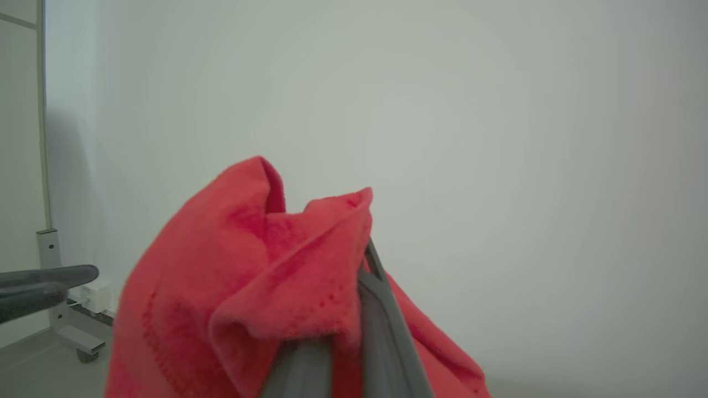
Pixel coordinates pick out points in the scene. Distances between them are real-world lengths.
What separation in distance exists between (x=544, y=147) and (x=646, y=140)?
0.158 m

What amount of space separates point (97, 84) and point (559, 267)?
1.280m

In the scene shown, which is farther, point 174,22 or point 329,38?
point 174,22

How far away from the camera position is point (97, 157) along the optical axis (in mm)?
810

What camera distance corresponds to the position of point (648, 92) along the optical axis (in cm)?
41.7

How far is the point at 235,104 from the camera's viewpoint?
0.650 metres

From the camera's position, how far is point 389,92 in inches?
21.57

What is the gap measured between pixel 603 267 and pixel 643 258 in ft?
0.210

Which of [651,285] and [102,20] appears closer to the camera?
[651,285]

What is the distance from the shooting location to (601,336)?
19.95 inches

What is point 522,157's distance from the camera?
0.497m

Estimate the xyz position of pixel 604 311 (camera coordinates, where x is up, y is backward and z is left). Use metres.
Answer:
(-0.175, -0.497, -0.483)

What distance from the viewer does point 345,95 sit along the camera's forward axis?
0.574 metres

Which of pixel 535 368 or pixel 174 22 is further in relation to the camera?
pixel 174 22

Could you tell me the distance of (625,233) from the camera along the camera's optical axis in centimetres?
46.6

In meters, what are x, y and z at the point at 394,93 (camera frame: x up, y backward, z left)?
(0.257, -0.546, -0.083)

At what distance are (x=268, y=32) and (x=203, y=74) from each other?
199 mm

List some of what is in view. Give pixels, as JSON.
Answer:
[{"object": "cloth", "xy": [249, 277]}]
